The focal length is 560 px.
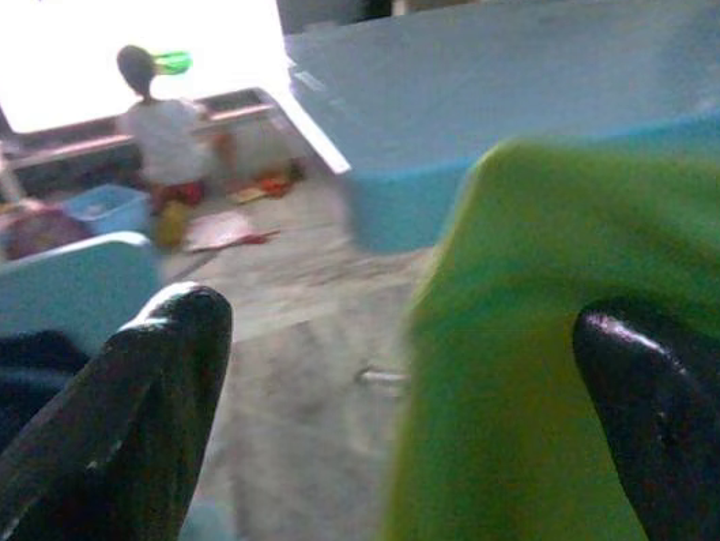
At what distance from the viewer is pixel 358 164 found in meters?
0.31

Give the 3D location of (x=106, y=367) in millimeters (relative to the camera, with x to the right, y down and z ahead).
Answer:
(-31, 12, 68)

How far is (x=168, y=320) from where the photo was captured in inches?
3.20

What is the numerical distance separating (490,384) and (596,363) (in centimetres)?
2.0

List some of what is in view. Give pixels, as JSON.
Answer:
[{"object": "person", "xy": [164, 124]}, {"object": "green shirt", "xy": [570, 410]}]

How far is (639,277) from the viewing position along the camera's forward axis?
91mm

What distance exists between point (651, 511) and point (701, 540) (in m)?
0.01

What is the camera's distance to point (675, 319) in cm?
7.9

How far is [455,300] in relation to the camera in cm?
10.4

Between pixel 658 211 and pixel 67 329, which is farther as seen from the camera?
pixel 67 329

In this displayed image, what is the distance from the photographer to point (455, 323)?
0.339ft

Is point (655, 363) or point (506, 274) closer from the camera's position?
point (655, 363)

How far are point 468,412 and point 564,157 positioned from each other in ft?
0.16

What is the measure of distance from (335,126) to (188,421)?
33.2 centimetres

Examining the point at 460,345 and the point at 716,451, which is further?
the point at 460,345

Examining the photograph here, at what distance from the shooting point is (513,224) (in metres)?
0.10

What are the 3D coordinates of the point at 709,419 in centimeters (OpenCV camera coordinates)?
(4.1, 1.7, 6.2)

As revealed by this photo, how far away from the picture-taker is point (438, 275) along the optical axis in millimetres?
105
